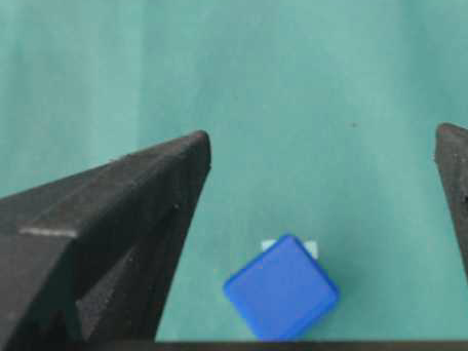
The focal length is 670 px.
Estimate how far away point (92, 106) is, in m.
0.353
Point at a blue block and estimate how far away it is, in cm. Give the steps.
Pixel: (282, 287)
Endpoints: (246, 320), (317, 264)
Apparent size = sqrt((317 - 246)^2 + (320 - 264)^2) = 90 px
True size ≈ 3.7 cm
Depth = focal length * true size / apparent size = 670 * 3.7 / 90 = 27.5 cm
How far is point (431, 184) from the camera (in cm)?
34.8
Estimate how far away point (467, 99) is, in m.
0.362
